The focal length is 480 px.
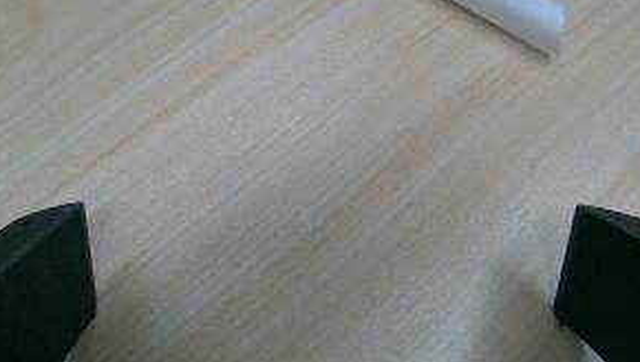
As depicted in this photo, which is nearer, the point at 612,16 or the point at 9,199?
the point at 9,199

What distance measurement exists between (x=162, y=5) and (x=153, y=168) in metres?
0.053

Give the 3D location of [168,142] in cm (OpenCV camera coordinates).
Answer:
(-3.6, -0.9, 11.2)

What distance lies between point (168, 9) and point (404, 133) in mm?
74

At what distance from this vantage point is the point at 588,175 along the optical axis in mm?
116

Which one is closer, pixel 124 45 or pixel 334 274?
pixel 334 274

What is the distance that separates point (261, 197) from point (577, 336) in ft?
0.230

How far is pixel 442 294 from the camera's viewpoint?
3.95 inches

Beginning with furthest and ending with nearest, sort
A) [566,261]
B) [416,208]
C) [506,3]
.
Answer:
[506,3] → [416,208] → [566,261]

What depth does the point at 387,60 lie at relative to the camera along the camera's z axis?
5.06 inches

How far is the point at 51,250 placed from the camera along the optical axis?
0.068 metres

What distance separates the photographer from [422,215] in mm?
109

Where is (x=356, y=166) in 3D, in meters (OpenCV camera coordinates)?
(0.008, -0.003, 0.113)

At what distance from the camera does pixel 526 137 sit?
0.120 meters

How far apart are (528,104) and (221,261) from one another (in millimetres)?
85

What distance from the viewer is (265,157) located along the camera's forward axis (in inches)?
4.42

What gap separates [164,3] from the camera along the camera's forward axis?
13.3 centimetres

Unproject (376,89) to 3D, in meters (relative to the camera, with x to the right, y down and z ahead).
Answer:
(0.014, -0.023, 0.124)

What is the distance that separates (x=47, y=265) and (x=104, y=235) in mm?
34

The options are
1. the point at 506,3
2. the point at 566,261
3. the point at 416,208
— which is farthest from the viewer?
the point at 506,3

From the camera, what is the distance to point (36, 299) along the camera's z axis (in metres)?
0.064

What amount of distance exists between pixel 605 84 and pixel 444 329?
8.0 cm
